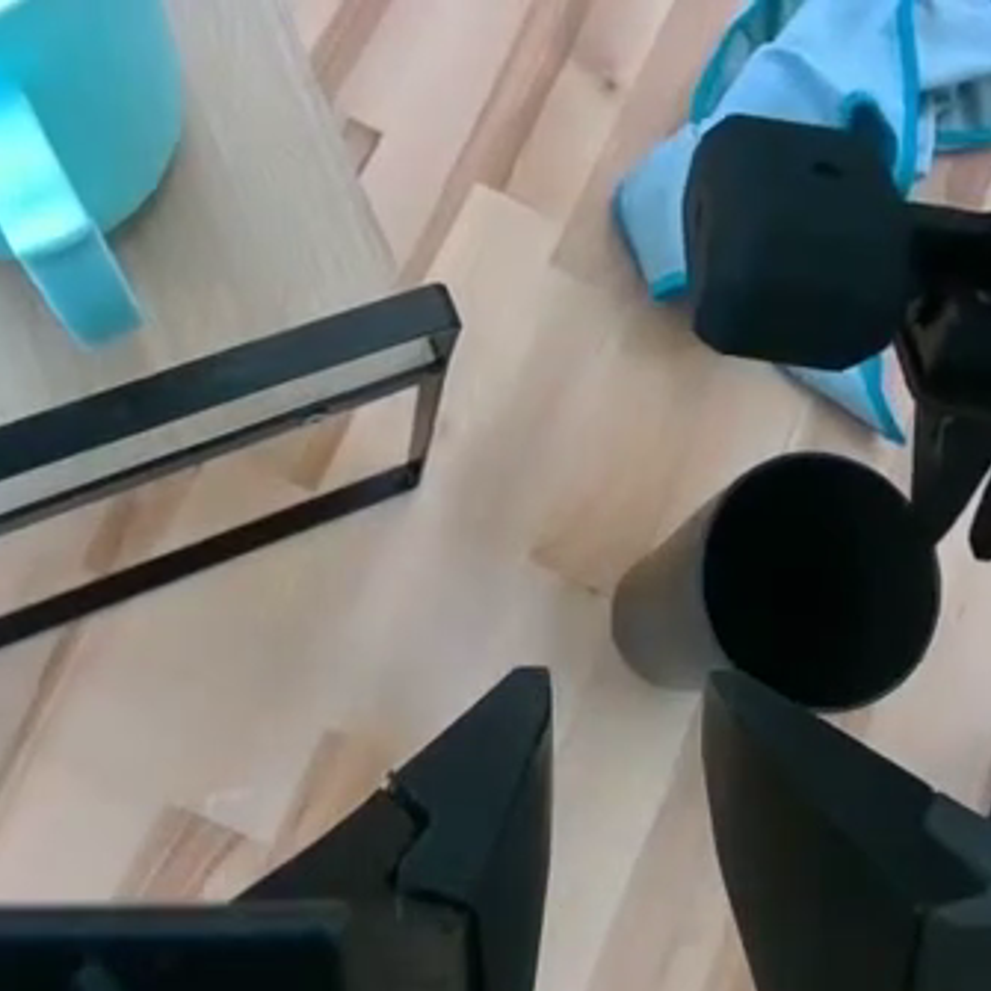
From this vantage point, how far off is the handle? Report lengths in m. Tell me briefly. 0.147 m, roughly.
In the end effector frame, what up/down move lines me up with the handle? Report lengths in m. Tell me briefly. It's 0.052 m up.
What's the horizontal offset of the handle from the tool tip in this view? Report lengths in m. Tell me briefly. 0.087 m left, approximately.
